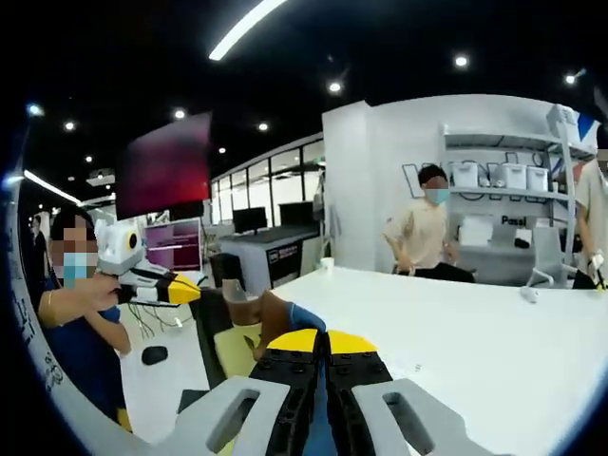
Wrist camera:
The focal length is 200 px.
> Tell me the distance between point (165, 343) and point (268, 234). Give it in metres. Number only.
2.51
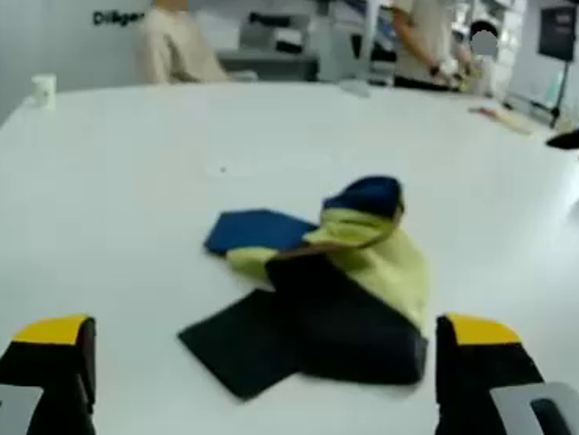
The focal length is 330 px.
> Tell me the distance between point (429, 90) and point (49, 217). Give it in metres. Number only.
1.66
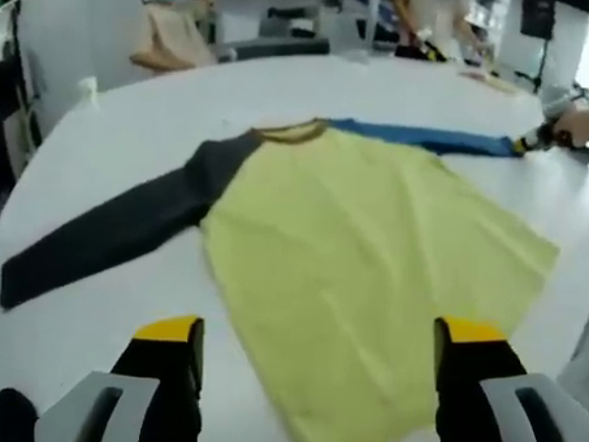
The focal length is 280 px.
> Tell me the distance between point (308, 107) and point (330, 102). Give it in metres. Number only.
0.07
